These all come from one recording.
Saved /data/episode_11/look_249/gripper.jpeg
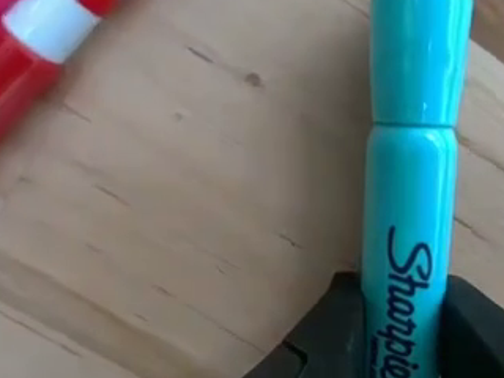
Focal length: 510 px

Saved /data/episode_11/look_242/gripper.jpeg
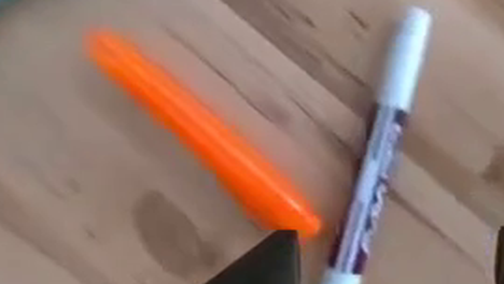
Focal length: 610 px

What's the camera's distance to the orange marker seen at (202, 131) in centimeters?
18.3 centimetres
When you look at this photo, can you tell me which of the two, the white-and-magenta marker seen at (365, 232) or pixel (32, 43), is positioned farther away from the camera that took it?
pixel (32, 43)
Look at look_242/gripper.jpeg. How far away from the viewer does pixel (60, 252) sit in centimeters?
20.2 centimetres
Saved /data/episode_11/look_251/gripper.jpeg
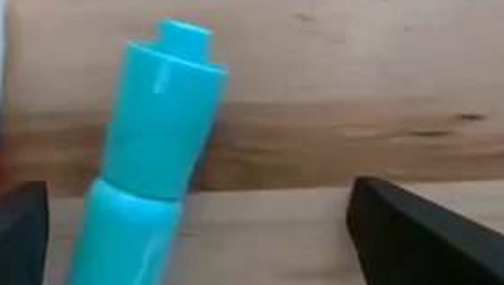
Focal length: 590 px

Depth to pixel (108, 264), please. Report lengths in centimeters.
10.0 centimetres
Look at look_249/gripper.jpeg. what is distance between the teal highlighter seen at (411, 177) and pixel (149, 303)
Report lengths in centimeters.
5.2 centimetres
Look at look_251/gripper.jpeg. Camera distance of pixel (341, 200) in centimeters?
11.9 centimetres
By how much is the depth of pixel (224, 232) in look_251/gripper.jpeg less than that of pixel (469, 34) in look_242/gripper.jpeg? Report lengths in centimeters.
5.2 centimetres
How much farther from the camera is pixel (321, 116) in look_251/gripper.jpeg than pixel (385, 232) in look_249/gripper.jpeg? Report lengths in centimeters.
3.4 centimetres
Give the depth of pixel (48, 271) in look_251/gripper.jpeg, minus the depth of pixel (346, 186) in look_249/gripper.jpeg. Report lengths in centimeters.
2.4 centimetres
